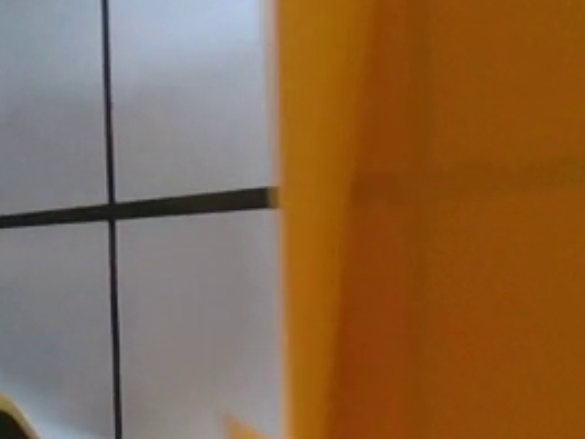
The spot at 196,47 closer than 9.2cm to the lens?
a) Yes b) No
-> b) No
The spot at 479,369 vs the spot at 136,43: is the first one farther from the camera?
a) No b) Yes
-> a) No
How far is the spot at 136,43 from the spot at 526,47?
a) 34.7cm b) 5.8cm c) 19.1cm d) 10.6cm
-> d) 10.6cm
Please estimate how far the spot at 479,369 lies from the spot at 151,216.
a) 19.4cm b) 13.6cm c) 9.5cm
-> c) 9.5cm
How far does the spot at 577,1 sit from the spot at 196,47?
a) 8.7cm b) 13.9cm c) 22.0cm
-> a) 8.7cm
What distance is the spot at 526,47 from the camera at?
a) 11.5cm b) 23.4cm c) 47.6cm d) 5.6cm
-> a) 11.5cm
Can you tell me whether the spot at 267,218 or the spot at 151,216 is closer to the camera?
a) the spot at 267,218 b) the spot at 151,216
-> a) the spot at 267,218
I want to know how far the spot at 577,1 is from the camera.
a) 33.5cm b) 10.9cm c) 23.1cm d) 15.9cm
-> b) 10.9cm
